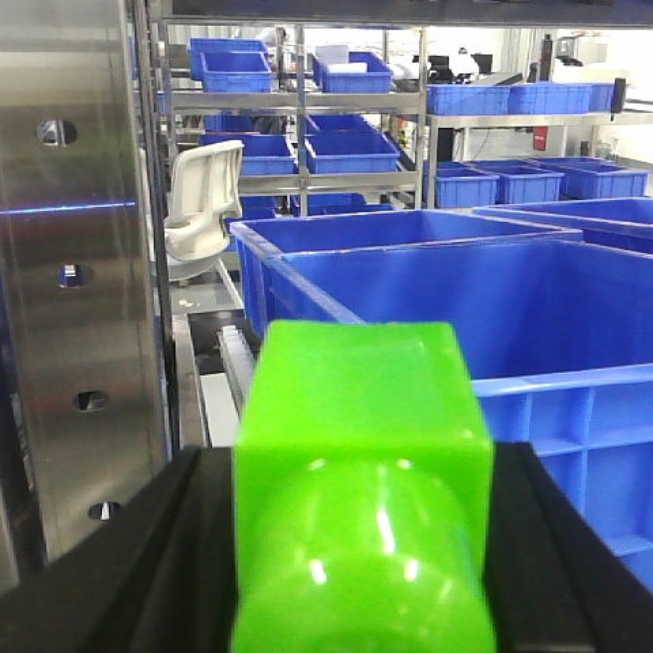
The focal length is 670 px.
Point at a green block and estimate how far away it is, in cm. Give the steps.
Position in the image: (361, 531)
Edge pixels: (234, 486), (490, 486)
Apparent span = 490 - 234 = 256 px
Physical span ≈ 3.3 cm
Distance = focal length * physical span / apparent span = 670 * 3.3 / 256 = 8.6 cm
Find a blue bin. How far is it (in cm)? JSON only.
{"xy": [631, 372], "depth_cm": 26.9}
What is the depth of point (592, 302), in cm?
66.6
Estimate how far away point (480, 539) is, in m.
0.086
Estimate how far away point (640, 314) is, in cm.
59.3
